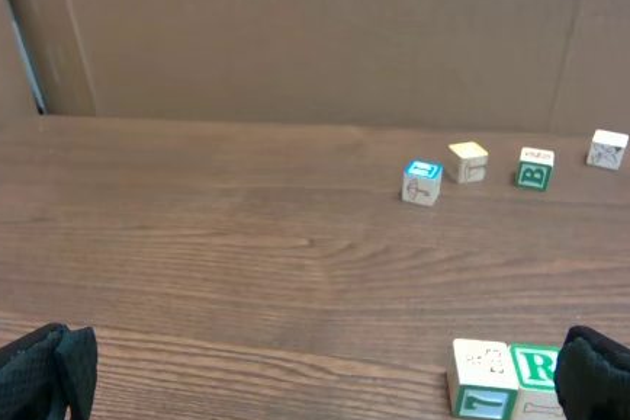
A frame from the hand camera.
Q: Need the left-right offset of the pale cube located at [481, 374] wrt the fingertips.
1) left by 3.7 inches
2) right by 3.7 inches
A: 2
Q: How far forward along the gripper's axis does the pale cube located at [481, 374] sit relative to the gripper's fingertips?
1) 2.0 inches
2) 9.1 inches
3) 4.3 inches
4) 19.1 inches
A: 3
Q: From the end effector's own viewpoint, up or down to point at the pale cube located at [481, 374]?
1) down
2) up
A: 1
